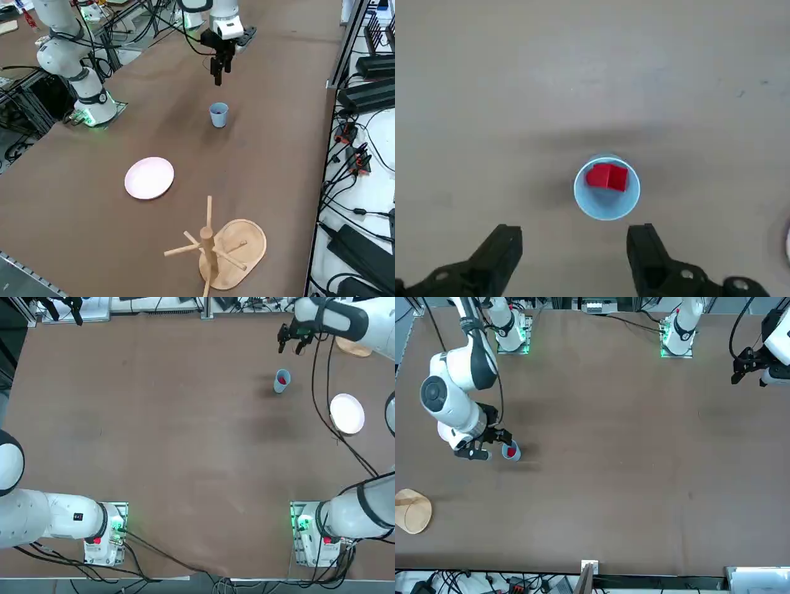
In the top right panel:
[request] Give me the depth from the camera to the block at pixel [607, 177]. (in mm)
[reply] 309
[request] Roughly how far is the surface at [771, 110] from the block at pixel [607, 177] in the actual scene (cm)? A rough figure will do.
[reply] 25
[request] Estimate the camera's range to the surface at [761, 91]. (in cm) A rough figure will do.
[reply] 34
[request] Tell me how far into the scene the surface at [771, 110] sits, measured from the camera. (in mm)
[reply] 347
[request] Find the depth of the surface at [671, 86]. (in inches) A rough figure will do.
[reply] 13
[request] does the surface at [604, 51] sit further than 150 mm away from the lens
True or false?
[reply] true
